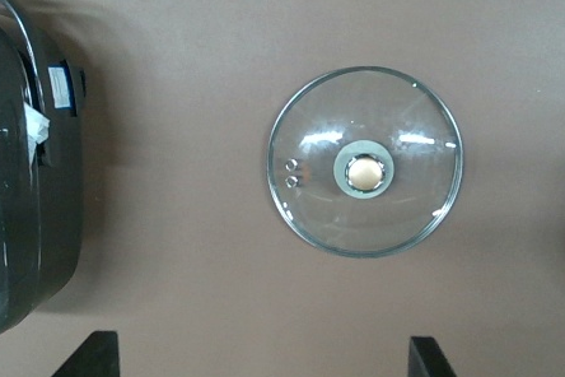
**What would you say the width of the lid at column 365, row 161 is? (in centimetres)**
24.0 centimetres

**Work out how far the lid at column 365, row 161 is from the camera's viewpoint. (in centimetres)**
55.9 centimetres

